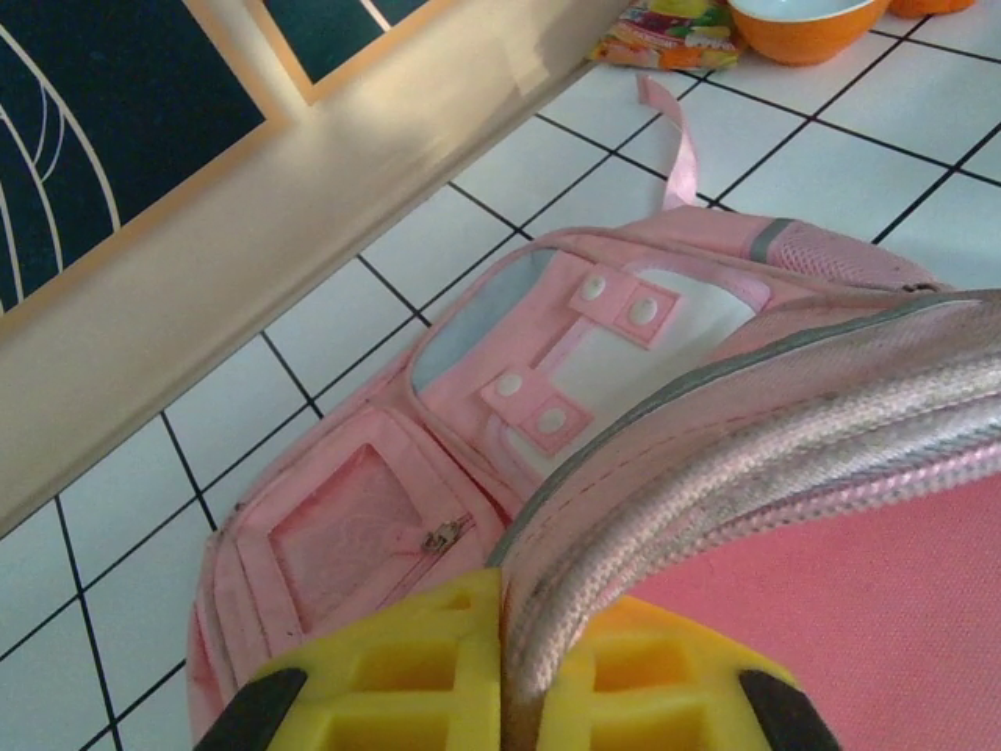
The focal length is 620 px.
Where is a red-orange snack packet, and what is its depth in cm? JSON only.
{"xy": [662, 35], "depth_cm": 50.1}
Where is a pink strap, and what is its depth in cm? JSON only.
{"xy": [682, 180], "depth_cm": 44.1}
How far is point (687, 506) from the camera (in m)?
0.072
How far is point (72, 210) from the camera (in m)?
0.410
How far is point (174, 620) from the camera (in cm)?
38.2
